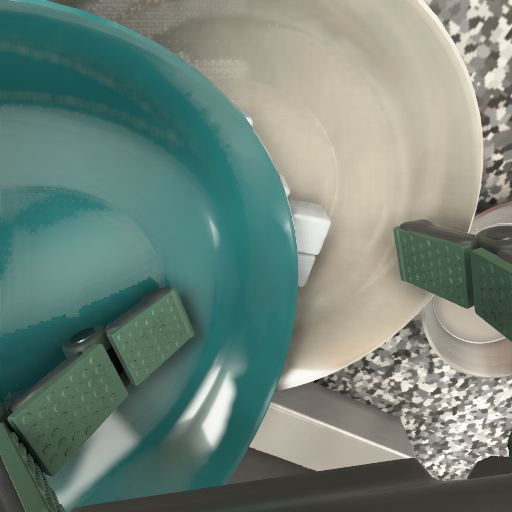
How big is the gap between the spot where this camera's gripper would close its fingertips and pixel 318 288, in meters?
0.038

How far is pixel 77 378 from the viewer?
120mm

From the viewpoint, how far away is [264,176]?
0.137 m

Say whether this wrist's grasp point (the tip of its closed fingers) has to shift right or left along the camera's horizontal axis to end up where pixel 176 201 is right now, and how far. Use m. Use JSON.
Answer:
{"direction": "left", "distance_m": 0.041}

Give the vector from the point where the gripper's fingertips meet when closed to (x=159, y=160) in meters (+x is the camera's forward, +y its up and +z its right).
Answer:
(-0.033, 0.044, -0.045)

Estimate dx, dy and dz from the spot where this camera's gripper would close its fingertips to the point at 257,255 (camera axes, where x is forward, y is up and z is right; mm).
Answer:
(-7, 9, -9)

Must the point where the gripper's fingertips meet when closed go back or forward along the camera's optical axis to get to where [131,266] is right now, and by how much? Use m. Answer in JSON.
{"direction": "back", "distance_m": 0.020}

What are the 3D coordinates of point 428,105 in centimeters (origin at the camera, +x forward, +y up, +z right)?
(13.1, 5.3, 6.1)

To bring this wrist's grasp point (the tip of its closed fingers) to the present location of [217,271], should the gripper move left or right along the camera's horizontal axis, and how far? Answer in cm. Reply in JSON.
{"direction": "left", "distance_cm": 2.7}

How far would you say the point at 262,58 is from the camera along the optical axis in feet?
0.460

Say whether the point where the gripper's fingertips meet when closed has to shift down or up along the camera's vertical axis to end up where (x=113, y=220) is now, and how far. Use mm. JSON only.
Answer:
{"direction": "up", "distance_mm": 22}

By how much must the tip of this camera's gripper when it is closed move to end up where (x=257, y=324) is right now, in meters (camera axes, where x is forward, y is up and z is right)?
(0.002, -0.023, -0.009)

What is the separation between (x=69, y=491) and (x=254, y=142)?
0.490 ft

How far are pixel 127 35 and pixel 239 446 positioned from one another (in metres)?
0.157

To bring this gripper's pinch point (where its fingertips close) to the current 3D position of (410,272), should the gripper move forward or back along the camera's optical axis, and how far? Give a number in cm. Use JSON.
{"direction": "back", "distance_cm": 2.0}

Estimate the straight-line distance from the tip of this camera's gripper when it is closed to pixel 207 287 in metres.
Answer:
0.033

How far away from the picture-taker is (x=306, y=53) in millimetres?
138

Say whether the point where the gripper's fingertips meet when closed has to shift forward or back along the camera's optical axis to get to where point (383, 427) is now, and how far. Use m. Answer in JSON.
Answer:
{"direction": "forward", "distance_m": 0.071}

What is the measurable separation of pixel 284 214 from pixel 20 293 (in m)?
0.097

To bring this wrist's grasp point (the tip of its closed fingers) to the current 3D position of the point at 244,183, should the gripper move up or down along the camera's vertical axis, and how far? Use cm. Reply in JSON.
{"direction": "up", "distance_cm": 3.6}
